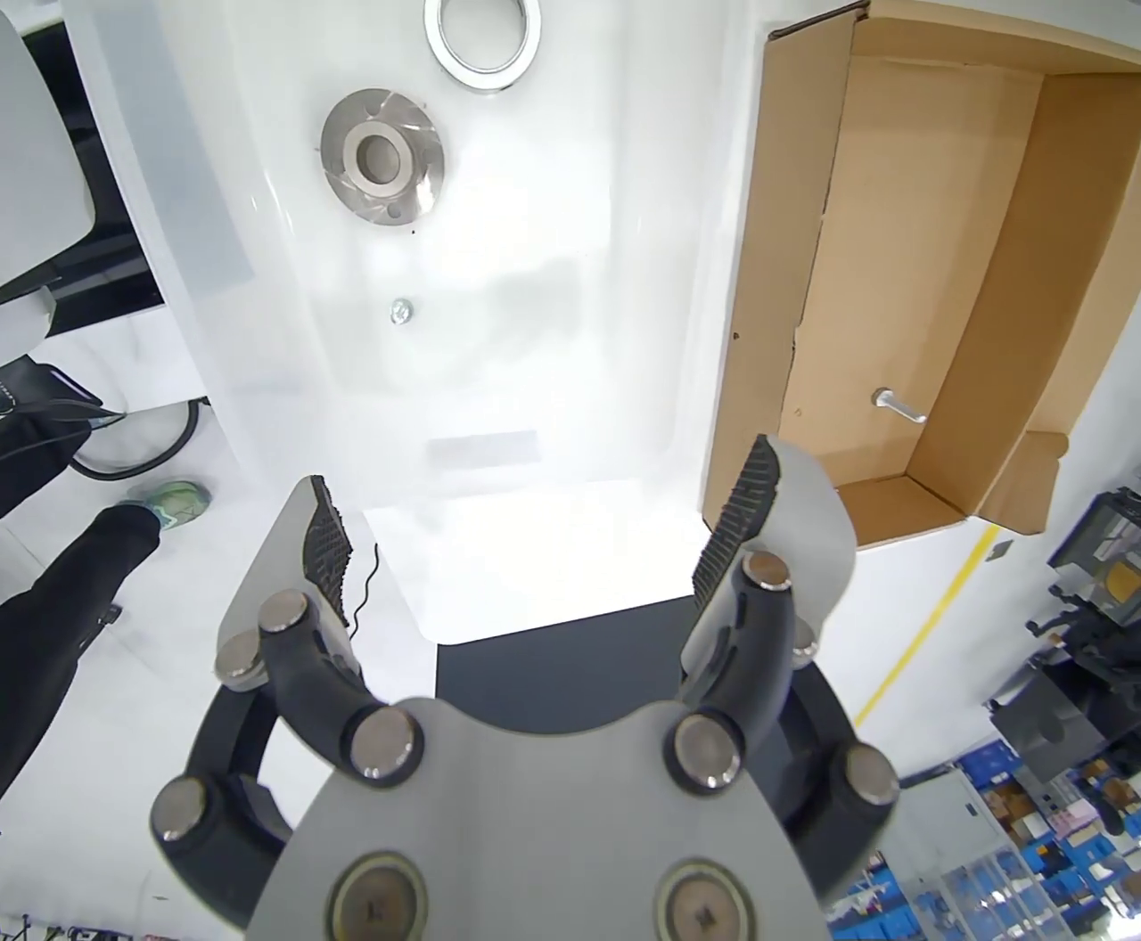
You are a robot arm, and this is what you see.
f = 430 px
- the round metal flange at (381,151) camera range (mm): 186
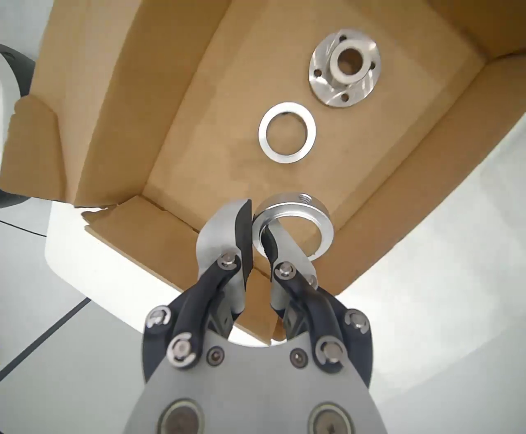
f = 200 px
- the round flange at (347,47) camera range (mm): 133
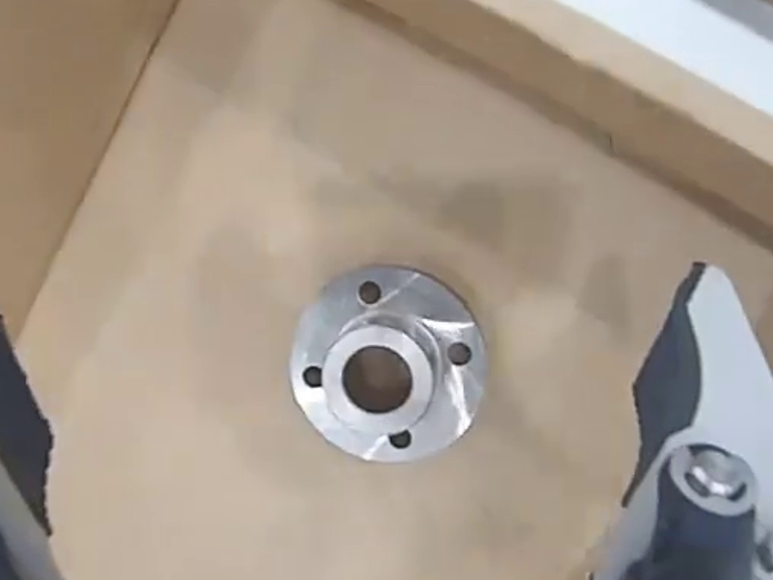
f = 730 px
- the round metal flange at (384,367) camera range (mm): 200
